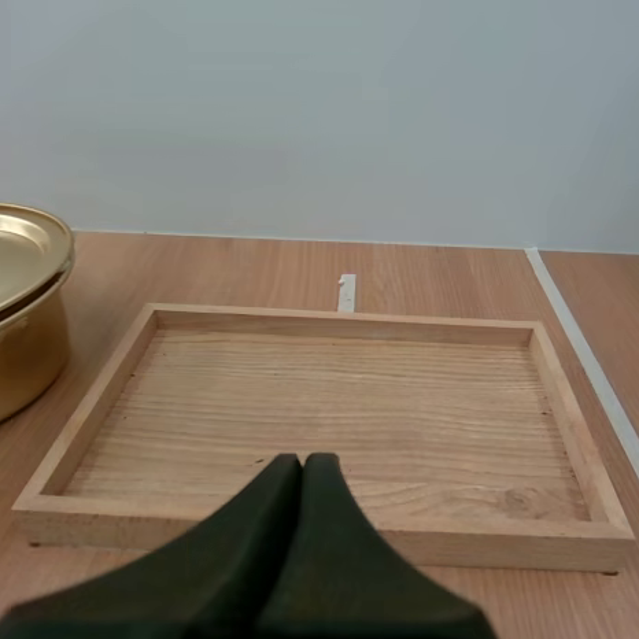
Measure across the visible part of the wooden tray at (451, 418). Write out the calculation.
True size ≈ 25.9 cm
Edge pixels: (67, 423), (595, 449)
Apparent size = √((595 − 67)² + (449 − 423)²) = 529 px
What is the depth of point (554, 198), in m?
0.455
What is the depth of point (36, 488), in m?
0.229
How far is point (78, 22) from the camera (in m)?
0.380
